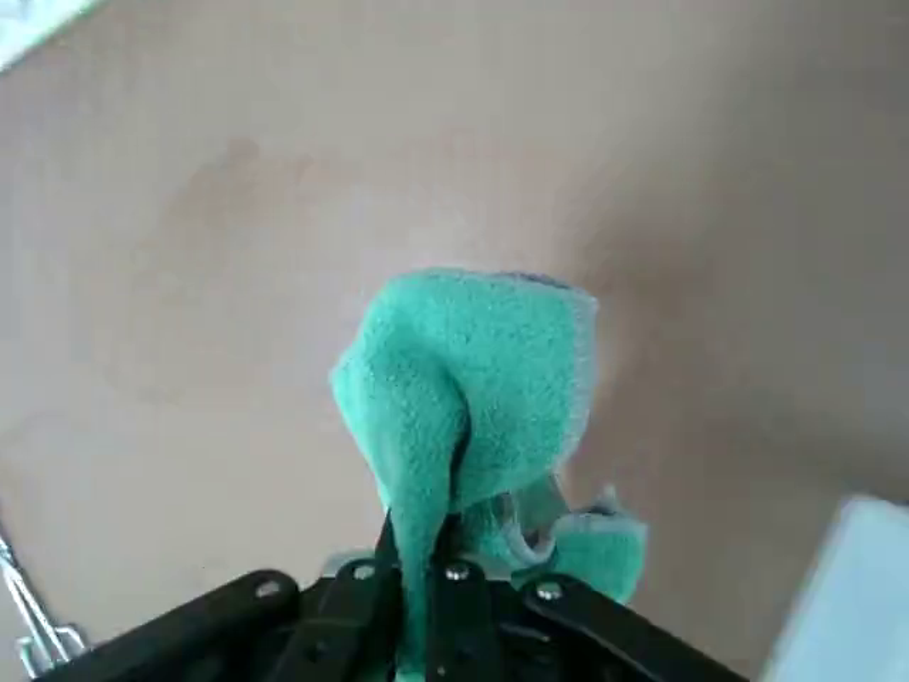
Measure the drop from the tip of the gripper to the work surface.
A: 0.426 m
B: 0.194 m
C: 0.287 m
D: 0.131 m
B
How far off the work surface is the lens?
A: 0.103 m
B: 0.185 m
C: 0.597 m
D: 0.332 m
D
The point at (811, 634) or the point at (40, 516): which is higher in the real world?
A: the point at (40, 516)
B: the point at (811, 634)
B
